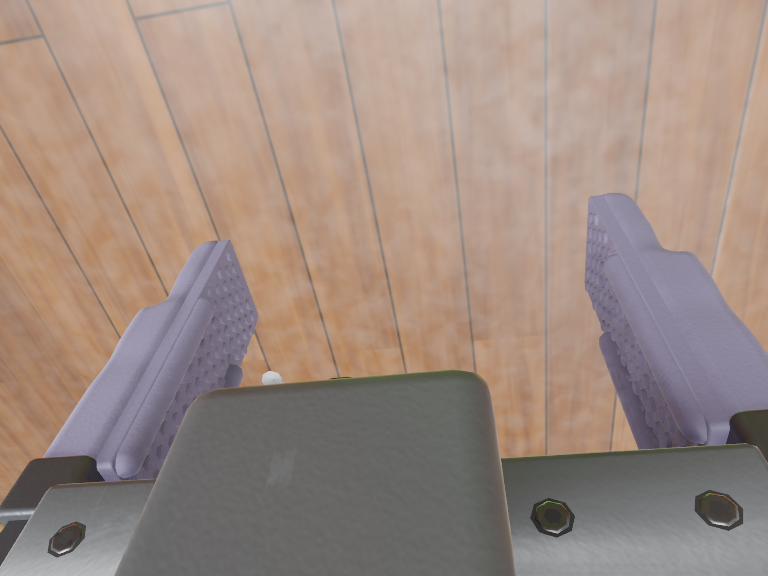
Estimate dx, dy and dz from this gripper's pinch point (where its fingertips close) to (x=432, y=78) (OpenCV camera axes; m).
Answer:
(0.058, -0.272, 0.598)

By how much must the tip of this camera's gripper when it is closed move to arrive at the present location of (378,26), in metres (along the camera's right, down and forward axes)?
(-0.014, -0.326, 0.564)

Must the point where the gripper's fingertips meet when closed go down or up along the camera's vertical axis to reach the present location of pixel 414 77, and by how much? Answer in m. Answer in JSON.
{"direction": "up", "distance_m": 0.274}

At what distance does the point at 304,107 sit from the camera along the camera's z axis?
2.586ft

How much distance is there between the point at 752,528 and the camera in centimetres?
6.0

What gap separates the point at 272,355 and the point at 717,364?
1.019m

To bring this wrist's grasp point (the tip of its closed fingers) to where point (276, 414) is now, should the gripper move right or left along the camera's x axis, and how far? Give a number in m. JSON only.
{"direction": "left", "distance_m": 0.017}

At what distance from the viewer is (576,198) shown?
2.779ft

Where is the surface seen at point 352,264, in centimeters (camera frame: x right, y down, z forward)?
(-5.2, -3.9, 93.8)

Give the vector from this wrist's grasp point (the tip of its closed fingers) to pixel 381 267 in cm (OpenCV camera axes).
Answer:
(-1.1, -2.6, 78.0)

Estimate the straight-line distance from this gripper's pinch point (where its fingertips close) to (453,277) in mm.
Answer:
792

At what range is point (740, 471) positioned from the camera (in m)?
0.065

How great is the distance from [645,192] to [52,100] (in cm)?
86.4

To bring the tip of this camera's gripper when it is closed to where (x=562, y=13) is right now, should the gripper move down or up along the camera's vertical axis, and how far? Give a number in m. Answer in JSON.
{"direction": "up", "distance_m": 0.333}

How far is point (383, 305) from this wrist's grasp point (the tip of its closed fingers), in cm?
82.7

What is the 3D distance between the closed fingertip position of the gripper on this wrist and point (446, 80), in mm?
661

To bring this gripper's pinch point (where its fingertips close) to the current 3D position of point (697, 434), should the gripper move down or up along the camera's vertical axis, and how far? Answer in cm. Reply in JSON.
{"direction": "down", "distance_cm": 2.9}

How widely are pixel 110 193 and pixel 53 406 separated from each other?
0.565 metres

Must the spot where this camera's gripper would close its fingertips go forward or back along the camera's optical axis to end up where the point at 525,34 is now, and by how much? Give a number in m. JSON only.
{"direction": "forward", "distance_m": 0.561}

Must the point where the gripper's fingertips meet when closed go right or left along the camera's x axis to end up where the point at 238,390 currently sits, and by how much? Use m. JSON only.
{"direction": "left", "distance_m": 0.022}
